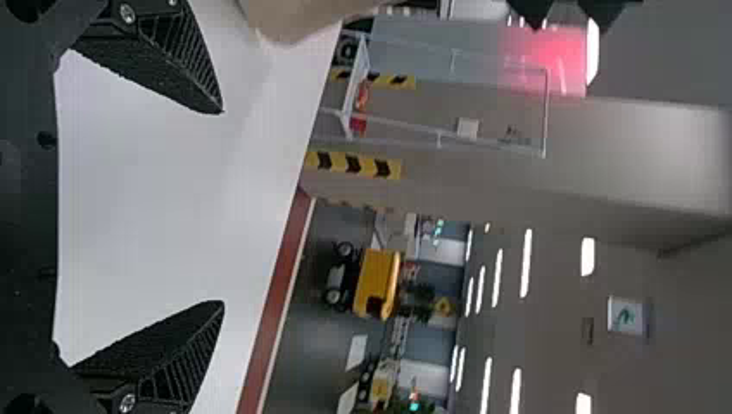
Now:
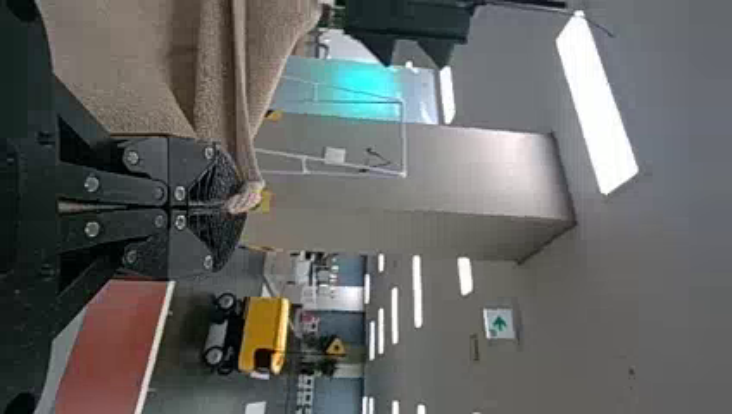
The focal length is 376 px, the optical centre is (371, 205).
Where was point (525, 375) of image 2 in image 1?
[650, 375]
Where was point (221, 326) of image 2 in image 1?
[339, 270]
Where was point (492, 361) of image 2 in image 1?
[611, 350]
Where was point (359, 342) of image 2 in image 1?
[456, 295]
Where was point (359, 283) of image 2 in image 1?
[462, 238]
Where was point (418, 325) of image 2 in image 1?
[523, 294]
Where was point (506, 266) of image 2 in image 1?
[644, 256]
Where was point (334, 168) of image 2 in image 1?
[468, 145]
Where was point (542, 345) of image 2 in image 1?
[679, 350]
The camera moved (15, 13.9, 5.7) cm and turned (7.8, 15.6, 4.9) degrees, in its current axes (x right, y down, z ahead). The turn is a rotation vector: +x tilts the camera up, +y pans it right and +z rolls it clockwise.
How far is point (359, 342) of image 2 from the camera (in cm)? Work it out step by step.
Match in image 1: (456, 295)
Lens distortion: small
With the camera's turn undone = (456, 295) rotated by (-7.8, -15.6, -4.9) degrees = (363, 345)
Parallax in x = 363 − 359 = 4 px, too small to triangulate
Estimated depth ≈ 1264.7 cm
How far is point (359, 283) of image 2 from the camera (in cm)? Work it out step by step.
Match in image 1: (462, 238)
Lens distortion: small
With the camera's turn undone = (462, 238) rotated by (-7.8, -15.6, -4.9) degrees = (363, 286)
Parallax in x = 363 − 359 = 4 px, too small to triangulate
Estimated depth ≈ 1314.6 cm
